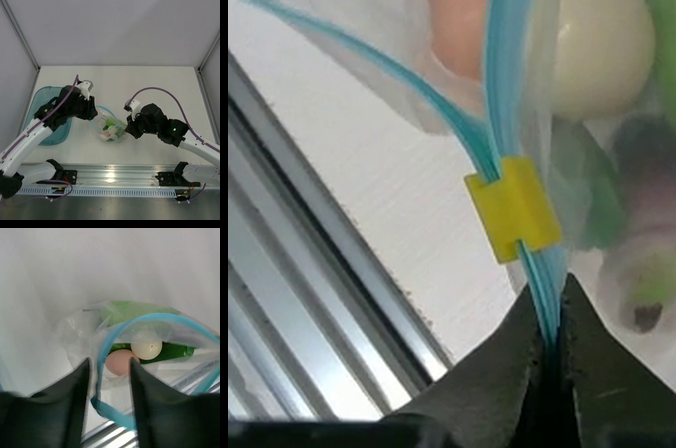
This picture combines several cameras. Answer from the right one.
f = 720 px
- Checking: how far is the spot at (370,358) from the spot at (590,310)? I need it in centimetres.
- About 25.2 centimetres.
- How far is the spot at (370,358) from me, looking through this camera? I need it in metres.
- About 0.365 metres.
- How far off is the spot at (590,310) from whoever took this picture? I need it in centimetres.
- About 12.6 centimetres.
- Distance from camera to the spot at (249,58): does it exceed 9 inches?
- Yes.
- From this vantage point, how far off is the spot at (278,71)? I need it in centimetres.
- About 40.2 centimetres.
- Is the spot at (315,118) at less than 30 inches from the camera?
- Yes.
